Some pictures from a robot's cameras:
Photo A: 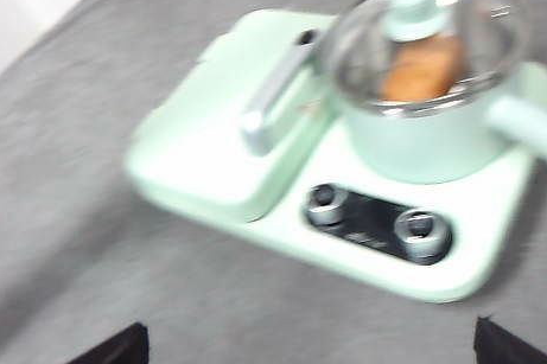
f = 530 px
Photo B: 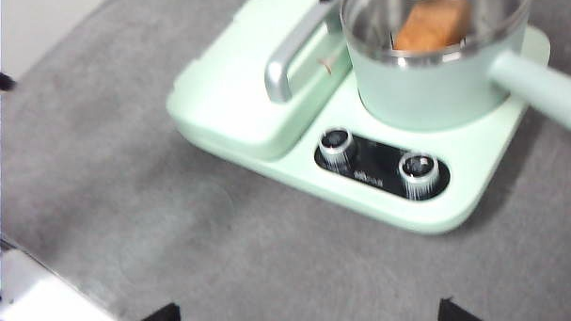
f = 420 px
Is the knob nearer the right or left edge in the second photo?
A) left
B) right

B

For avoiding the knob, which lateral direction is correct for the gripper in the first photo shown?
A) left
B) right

A

